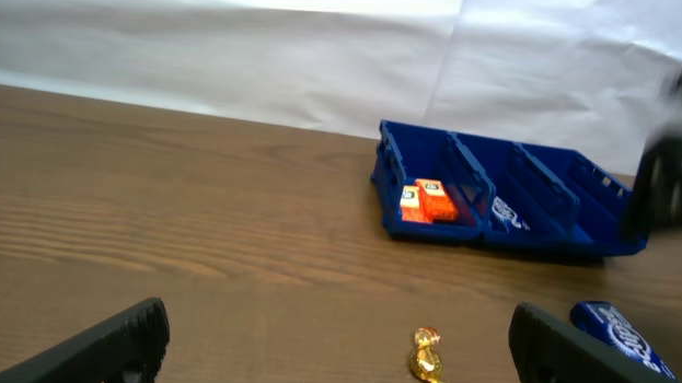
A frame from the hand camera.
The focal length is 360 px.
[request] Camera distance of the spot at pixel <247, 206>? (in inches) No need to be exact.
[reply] 16
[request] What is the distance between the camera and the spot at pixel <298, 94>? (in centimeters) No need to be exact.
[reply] 57
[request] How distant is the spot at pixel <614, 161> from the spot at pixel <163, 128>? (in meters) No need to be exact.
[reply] 0.79
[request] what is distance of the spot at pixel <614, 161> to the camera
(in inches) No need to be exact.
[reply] 27
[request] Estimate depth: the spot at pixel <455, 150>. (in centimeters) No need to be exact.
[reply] 45
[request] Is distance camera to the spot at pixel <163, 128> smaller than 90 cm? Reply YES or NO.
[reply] YES.
